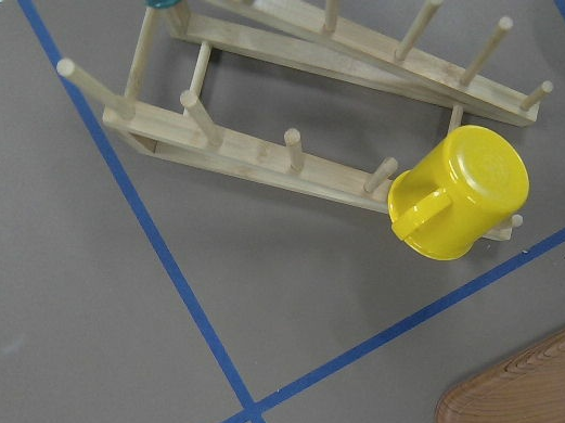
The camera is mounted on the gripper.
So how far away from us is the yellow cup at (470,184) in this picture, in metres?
0.309 metres

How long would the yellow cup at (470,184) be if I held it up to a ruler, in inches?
3.8 inches

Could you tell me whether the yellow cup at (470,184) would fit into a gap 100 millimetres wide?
Yep

